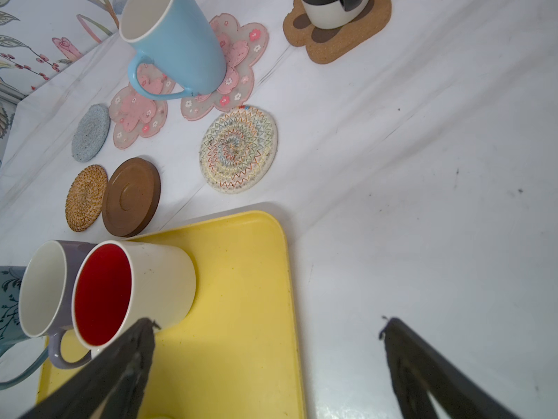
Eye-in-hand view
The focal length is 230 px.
- camera depth of pixel 68,77: 51 cm
- pixel 181,140 depth value: 32 cm
- pixel 539,317-to-pixel 375,85 depth gap: 7 cm
- pixel 80,156 distance from lens: 40 cm
